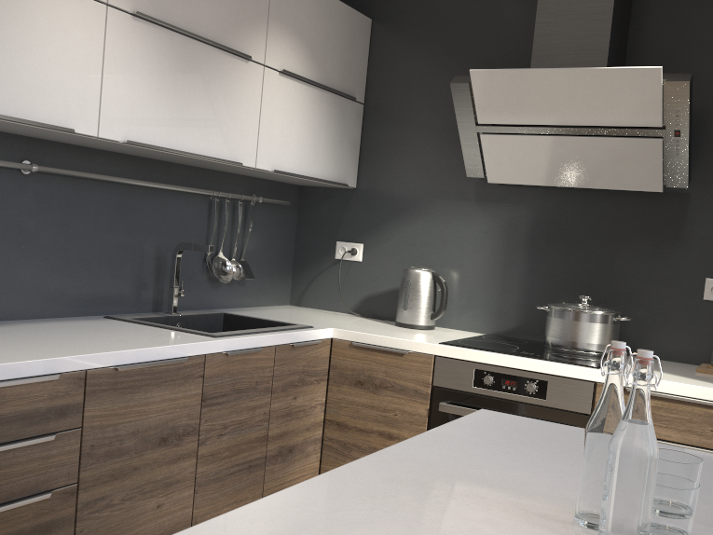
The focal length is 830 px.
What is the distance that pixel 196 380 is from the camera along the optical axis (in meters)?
2.59

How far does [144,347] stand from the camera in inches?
94.3

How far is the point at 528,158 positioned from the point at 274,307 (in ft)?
4.55

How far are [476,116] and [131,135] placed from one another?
1.44 meters

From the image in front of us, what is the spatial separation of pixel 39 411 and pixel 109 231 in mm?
1086

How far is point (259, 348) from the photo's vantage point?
2.88 m

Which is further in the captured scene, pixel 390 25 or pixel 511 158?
pixel 390 25

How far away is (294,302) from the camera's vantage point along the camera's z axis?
4.12 metres

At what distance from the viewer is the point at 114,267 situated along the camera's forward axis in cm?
306

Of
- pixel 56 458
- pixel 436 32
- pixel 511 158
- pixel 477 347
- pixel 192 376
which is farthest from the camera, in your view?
pixel 436 32

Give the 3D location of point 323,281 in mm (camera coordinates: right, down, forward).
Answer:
(-160, 71, 4043)

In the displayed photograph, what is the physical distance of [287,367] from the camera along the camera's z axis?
3.06 meters

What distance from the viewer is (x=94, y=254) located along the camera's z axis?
2.96 m

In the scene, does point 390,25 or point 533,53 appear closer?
point 533,53

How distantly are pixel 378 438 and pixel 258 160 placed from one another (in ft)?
3.89

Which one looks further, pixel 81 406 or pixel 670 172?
pixel 670 172

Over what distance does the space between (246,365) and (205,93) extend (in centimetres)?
97

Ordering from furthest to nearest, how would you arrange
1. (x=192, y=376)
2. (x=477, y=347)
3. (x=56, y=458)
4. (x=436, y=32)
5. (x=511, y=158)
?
(x=436, y=32), (x=511, y=158), (x=477, y=347), (x=192, y=376), (x=56, y=458)

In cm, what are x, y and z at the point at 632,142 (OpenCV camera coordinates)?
(104, -47, 316)

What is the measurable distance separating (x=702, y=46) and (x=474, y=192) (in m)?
1.06

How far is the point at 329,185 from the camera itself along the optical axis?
3.92m

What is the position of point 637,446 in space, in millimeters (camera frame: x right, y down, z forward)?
(364, 233, 1072)

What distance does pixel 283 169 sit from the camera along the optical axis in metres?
3.40
